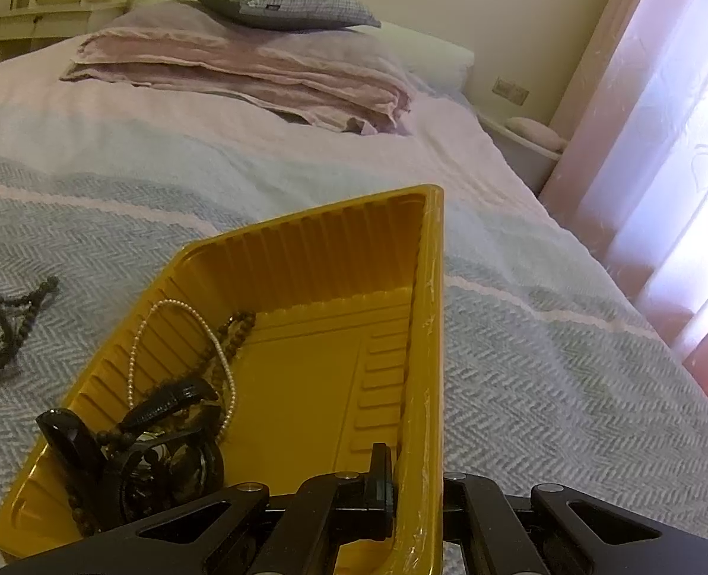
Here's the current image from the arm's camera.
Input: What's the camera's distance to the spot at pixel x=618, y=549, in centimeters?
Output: 5.1
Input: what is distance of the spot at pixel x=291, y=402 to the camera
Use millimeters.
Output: 215
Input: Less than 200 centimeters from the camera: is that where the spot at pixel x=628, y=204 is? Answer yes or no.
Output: Yes.
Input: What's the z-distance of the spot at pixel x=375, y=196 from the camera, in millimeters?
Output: 264
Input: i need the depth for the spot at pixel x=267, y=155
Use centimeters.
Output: 60.9
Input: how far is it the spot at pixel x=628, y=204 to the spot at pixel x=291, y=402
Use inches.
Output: 57.6
